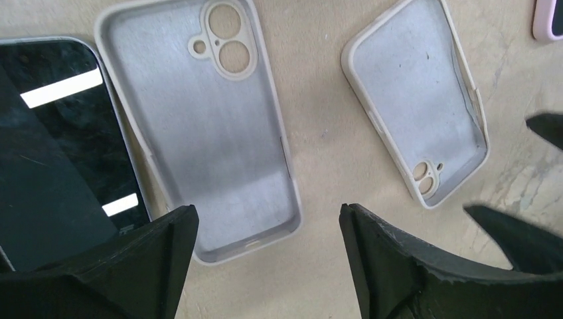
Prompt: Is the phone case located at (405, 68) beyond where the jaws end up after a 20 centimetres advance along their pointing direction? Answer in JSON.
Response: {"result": false}

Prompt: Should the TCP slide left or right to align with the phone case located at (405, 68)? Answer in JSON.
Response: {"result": "right"}

